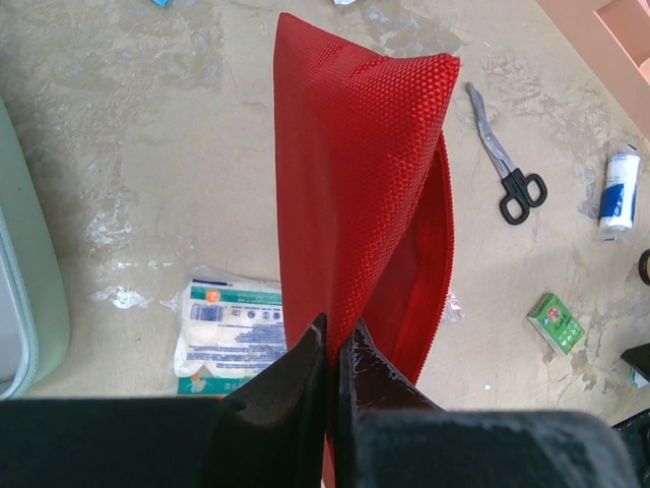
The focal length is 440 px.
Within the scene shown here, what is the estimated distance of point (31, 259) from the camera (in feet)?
0.85

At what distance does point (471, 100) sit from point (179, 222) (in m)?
0.29

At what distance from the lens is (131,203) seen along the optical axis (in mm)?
330

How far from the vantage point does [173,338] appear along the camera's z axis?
33.4 centimetres

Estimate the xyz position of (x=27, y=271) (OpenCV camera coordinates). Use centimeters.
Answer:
(-16.0, 1.5, 25.0)

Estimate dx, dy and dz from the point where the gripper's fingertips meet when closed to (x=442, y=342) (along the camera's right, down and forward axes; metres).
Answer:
(0.104, 0.065, 0.251)

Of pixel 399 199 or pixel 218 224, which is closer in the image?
pixel 399 199

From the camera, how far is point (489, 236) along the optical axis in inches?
16.46

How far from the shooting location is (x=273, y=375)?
94 millimetres

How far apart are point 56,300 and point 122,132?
125mm

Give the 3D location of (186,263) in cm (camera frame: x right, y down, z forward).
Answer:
(-10.3, 1.5, 33.9)

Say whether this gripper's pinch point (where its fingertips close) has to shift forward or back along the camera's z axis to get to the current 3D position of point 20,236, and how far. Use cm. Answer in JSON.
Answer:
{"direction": "forward", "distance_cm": 10.6}

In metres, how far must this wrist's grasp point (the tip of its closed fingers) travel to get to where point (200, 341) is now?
0.21

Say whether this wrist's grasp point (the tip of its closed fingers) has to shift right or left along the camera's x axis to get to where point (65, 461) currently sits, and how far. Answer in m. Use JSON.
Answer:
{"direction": "left", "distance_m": 0.025}

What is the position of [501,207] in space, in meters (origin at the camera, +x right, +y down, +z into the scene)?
(0.175, -0.036, 0.420)

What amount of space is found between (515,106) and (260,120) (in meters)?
0.26

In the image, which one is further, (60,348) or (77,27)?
(77,27)

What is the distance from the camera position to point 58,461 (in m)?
0.03

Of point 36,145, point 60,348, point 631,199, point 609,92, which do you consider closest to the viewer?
point 60,348

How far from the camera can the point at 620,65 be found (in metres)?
0.44

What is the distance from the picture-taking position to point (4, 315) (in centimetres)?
30.1

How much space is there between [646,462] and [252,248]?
50.3cm

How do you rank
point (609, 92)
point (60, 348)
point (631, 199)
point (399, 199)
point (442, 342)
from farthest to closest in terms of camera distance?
point (609, 92)
point (631, 199)
point (442, 342)
point (60, 348)
point (399, 199)

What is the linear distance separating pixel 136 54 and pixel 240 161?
0.344 feet

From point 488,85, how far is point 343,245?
0.38 metres

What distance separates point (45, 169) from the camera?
1.034 feet

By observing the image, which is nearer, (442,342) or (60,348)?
(60,348)
